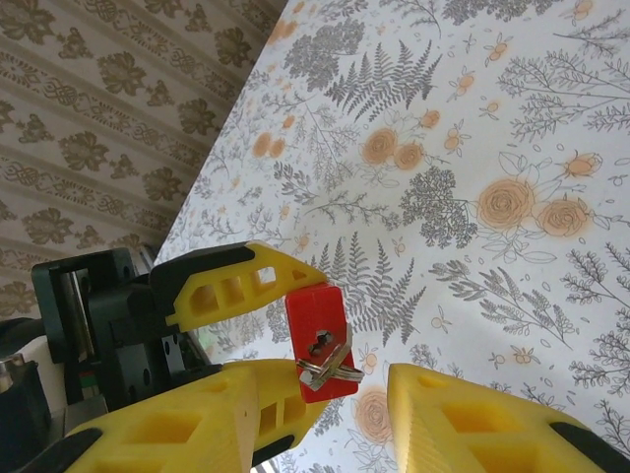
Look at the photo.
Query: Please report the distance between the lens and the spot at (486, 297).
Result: 0.278 meters
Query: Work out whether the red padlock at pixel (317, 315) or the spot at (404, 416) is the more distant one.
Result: The red padlock at pixel (317, 315)
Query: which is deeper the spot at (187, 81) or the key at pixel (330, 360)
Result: The spot at (187, 81)
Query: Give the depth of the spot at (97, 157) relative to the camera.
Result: 0.639 meters
